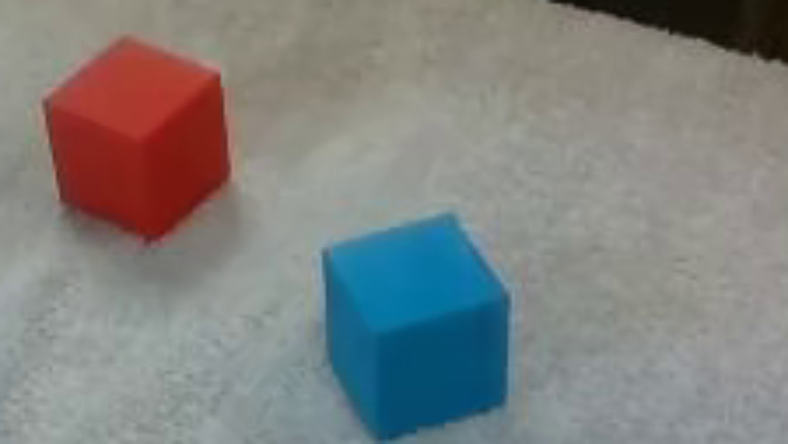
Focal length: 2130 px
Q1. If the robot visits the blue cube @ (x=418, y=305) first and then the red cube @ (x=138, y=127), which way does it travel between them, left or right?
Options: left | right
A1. left

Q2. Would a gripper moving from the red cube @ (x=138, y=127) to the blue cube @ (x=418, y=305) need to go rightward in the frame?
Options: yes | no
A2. yes

